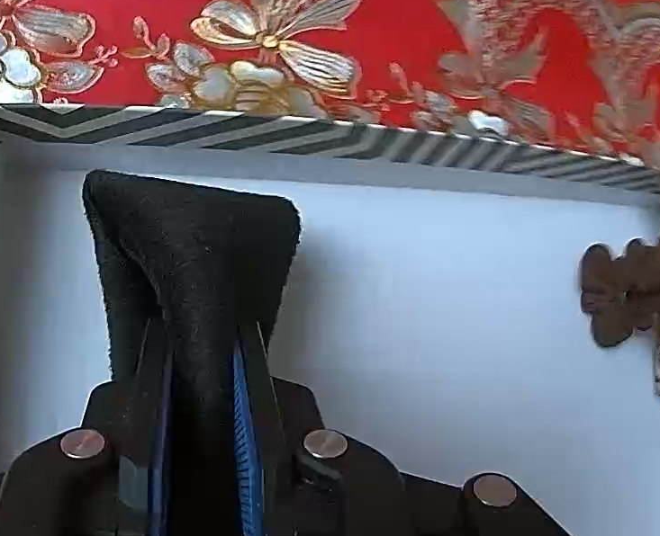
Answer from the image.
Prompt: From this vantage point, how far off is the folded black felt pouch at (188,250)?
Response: 121mm

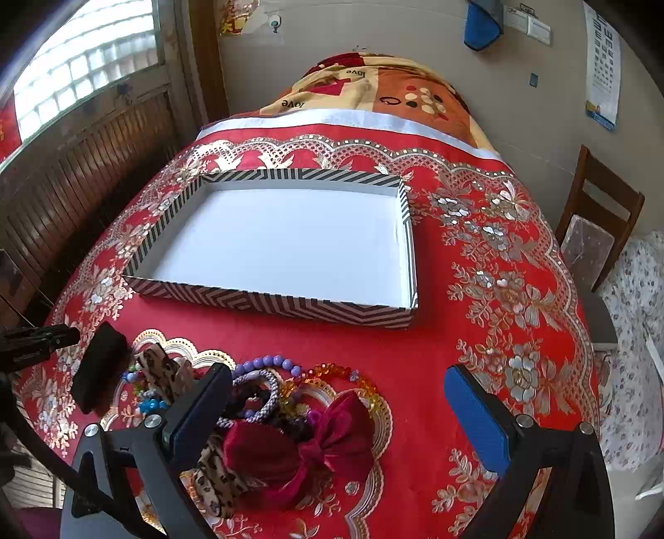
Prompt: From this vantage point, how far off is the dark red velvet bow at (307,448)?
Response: 157mm

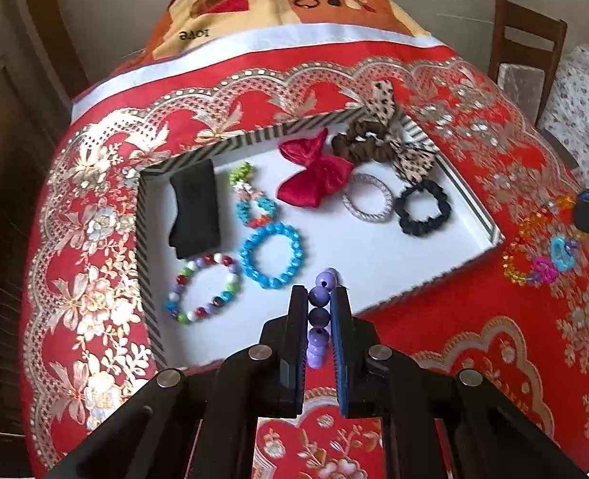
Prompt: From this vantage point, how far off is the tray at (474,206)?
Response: 263mm

